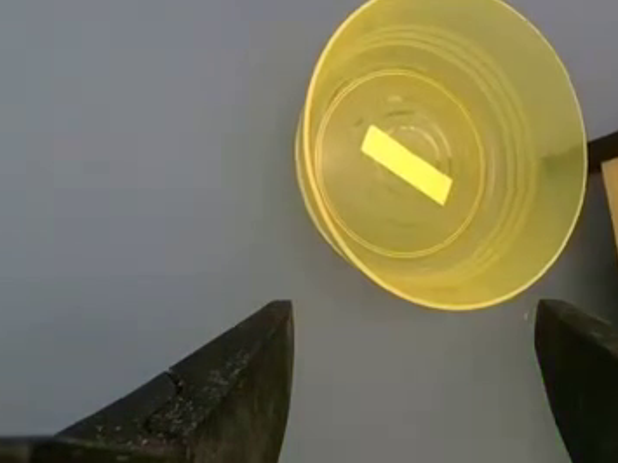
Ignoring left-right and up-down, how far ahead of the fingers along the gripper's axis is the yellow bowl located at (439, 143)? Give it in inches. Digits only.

6.3

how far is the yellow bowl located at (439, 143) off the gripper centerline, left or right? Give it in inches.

0.9 right

